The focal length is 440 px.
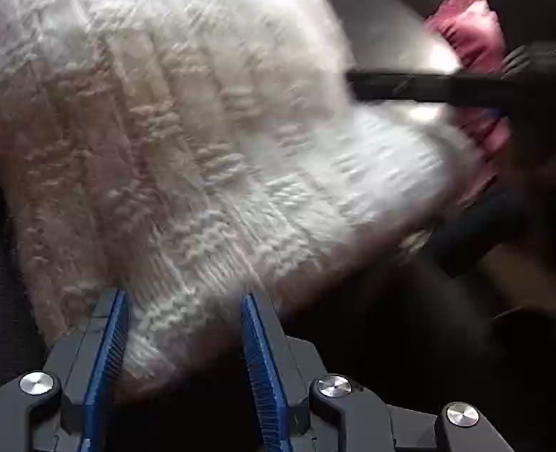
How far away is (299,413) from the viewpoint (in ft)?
0.257

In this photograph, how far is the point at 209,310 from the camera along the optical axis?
0.407 ft

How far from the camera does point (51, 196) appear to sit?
11.9 centimetres

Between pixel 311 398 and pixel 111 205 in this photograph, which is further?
pixel 111 205

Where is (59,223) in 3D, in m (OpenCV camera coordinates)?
(-0.065, 0.000, 0.118)

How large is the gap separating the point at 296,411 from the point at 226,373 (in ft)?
0.321

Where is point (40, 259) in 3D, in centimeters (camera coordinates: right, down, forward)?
(-6.9, 1.1, 11.6)

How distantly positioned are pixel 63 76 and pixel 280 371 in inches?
4.12

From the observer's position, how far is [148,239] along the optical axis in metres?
0.125

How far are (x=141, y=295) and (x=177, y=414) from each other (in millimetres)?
60

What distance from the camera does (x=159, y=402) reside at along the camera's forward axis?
0.149 meters

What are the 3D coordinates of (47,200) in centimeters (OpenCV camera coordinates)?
(-6.9, -0.7, 11.9)

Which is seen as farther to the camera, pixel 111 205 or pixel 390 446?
pixel 111 205

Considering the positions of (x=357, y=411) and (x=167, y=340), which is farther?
(x=167, y=340)

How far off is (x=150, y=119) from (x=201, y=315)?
0.206 feet

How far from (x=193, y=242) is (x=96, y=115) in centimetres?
5.0

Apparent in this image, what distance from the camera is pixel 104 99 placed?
12.3cm

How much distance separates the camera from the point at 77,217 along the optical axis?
12.0cm

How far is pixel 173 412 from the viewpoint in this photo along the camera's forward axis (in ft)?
0.494

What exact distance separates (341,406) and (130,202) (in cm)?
8.5

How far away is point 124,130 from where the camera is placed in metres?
0.126
